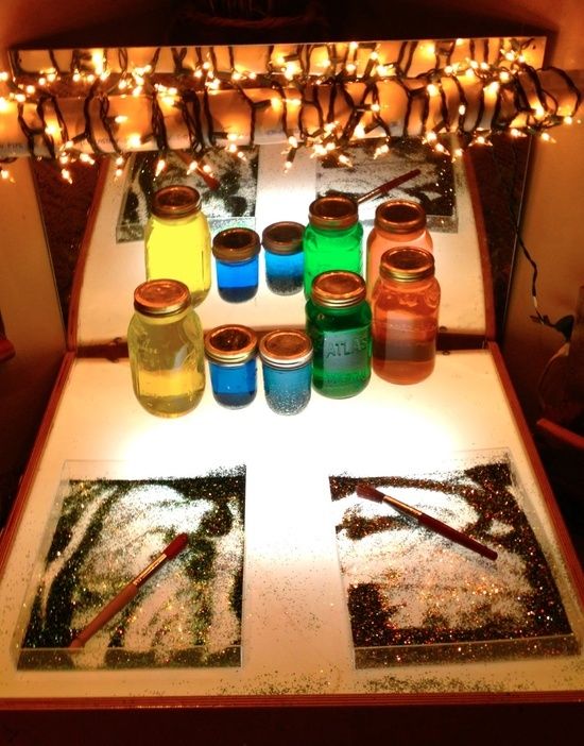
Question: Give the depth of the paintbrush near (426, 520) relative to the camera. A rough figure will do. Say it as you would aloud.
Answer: One hundred fifty-seven centimetres

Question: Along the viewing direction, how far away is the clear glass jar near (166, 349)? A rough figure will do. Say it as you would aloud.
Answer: One hundred sixty-eight centimetres

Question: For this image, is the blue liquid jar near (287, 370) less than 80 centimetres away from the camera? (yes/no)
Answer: No

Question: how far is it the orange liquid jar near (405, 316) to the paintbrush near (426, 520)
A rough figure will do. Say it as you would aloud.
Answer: Twenty-nine centimetres

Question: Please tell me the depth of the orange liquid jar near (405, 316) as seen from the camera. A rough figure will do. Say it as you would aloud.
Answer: One hundred seventy-three centimetres

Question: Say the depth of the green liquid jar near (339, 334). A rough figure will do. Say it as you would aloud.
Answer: One hundred sixty-nine centimetres

